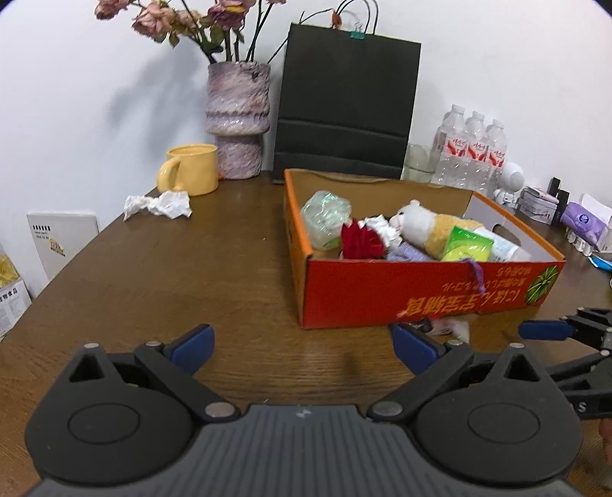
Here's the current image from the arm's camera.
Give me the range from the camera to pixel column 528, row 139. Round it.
57 cm
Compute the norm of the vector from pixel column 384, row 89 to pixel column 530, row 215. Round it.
55 cm
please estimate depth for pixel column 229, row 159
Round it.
53 cm
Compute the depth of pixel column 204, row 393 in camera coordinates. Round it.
7 cm
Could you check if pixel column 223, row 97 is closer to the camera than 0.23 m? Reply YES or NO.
NO
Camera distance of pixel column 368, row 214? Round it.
43 cm
